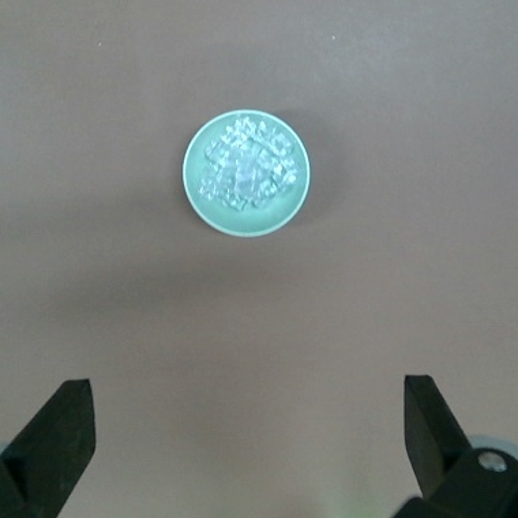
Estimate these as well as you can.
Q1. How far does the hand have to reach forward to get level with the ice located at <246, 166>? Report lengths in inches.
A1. 16.9 inches.

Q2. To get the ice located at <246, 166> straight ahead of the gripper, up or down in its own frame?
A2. Up.

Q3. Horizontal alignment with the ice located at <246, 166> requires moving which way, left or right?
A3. Left.

